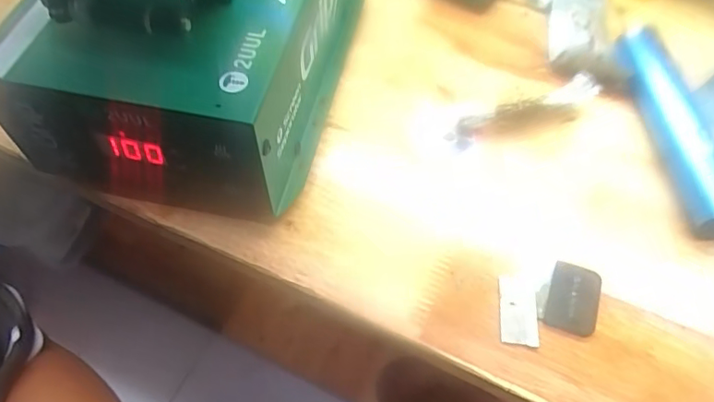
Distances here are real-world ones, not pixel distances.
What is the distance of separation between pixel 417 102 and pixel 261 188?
13.8cm

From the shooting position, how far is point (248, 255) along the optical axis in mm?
307

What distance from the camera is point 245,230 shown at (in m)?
0.32

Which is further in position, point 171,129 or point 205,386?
point 205,386

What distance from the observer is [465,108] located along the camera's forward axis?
1.134 ft

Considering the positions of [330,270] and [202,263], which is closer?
[330,270]

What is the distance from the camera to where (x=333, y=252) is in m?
0.31

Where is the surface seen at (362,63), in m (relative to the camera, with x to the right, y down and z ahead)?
(0.004, -0.103, 0.401)

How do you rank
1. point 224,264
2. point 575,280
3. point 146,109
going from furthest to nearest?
1. point 224,264
2. point 575,280
3. point 146,109

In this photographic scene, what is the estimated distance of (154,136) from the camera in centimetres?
26.5

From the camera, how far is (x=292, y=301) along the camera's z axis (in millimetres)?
850

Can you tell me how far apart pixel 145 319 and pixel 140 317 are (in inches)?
0.42

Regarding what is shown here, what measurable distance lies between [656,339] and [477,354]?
9.5cm

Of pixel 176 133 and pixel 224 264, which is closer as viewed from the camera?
pixel 176 133

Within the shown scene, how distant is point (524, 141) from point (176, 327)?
77.3 centimetres

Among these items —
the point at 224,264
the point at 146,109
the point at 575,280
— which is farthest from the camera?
the point at 224,264

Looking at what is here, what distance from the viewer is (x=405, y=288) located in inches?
11.78

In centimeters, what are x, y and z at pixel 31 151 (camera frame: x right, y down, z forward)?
(-18.1, -2.7, 29.9)

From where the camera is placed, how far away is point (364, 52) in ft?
1.34

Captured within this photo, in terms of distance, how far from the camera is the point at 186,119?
0.25 metres

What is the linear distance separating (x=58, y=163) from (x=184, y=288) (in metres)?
0.65

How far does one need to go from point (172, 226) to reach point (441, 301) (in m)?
0.16

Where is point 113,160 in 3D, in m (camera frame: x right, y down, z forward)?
(-0.133, -0.022, 0.294)
